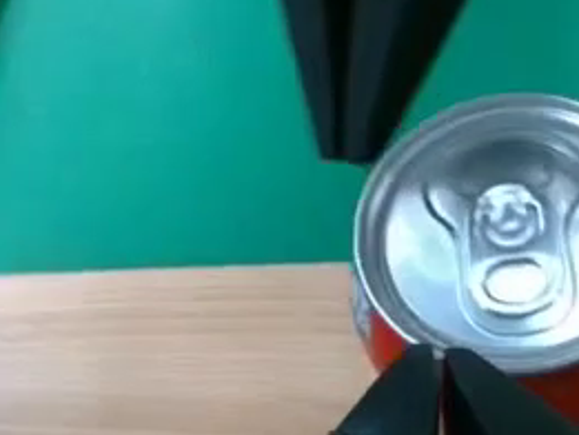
For this image, is the camera closer to the surface at x=329, y=174 or not, when compared with the surface at x=45, y=138? Write 1 for yes and 0 for no. 1
Can you tell how far the surface at x=307, y=196 is from the camera? In inches, please. Round it. Digits only. 13
Depth to the surface at x=98, y=289, please. In inches, please. Round it. Digits only. 12
Please determine whether the surface at x=438, y=43 is closer to the camera than the surface at x=65, y=209. Write 1 for yes and 0 for no. 1
Checking: how far is the surface at x=94, y=172 from my camera right now? In inches, please. Round it. Digits only. 16
Quick check: how far is the surface at x=98, y=289 from the surface at x=94, y=172? In inches, please. Round it. Digits only. 5
